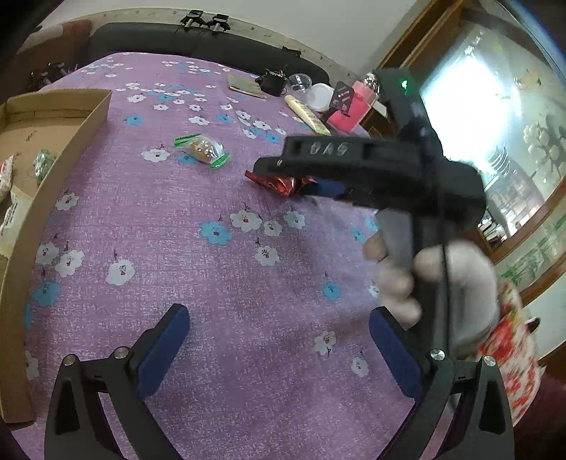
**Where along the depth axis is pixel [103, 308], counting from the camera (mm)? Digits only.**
87

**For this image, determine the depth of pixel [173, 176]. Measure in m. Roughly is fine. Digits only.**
0.17

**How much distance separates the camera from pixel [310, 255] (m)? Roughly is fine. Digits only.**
0.19

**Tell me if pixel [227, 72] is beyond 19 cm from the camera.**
yes

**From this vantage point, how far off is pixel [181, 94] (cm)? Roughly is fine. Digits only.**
26

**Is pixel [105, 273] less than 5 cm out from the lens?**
no

